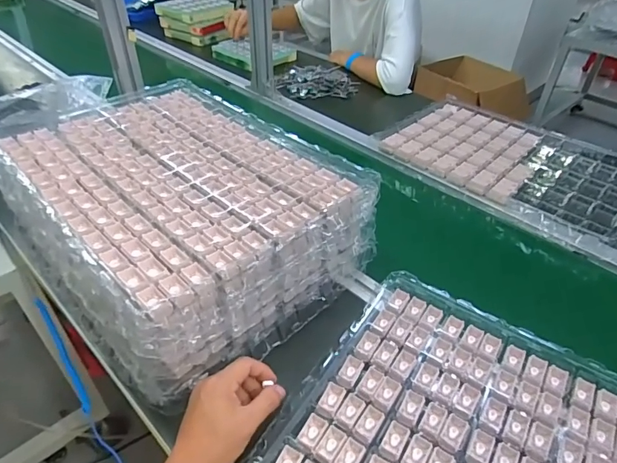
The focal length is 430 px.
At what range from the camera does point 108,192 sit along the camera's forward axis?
57.7 centimetres

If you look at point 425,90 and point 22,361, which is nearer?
point 22,361

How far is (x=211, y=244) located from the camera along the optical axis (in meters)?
0.494

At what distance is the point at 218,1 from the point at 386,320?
1454mm

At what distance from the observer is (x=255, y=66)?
1.107 meters

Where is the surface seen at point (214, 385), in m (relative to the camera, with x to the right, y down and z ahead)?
(-0.091, 0.150, 0.423)

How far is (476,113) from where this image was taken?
3.472 feet

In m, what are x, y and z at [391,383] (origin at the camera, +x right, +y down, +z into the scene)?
(0.097, 0.177, 0.496)

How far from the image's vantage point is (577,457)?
0.432 meters

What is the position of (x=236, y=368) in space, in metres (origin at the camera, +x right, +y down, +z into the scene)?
(-0.073, 0.140, 0.442)

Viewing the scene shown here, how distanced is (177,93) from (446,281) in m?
0.670

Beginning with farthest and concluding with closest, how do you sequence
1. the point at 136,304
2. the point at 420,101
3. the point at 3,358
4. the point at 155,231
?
the point at 3,358 → the point at 420,101 → the point at 155,231 → the point at 136,304

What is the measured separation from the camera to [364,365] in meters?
0.514

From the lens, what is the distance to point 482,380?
0.495 metres

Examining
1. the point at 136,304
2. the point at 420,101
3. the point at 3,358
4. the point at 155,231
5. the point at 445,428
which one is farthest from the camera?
the point at 3,358

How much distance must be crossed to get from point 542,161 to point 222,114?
0.667m

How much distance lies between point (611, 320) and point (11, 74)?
5.362 ft

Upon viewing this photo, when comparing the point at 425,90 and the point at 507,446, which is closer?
the point at 507,446

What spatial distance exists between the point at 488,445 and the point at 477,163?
0.579m

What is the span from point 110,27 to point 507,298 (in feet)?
3.017

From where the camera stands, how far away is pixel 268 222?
522 millimetres

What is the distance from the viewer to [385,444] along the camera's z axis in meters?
0.448

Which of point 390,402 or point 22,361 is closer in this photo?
point 390,402
